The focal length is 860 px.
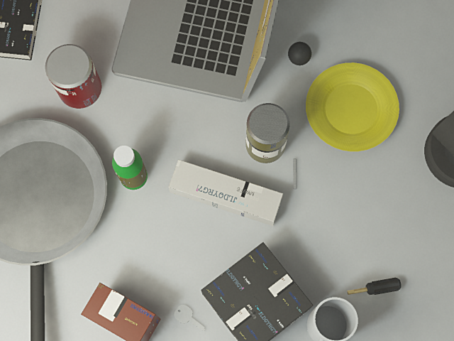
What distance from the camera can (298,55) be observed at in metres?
1.43

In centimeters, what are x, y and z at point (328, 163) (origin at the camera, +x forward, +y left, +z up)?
(142.4, -16.7, 1.2)

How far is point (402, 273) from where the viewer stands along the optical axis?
1379 millimetres

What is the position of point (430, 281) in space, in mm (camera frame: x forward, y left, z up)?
(1375, -324, -177)

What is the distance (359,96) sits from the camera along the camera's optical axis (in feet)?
4.75

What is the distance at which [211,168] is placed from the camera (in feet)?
4.67

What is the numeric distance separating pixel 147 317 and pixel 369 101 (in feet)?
1.70

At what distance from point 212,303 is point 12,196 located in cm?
38.3

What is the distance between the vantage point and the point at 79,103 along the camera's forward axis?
1421mm

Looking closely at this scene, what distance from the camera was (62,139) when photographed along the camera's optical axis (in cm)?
142.2

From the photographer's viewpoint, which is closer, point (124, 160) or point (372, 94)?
point (124, 160)

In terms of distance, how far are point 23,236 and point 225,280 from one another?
0.34 metres

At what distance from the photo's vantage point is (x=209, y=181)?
1.38 meters

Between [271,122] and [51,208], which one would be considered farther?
[51,208]

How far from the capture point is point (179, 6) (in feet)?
4.86

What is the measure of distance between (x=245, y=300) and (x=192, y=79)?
0.39 metres
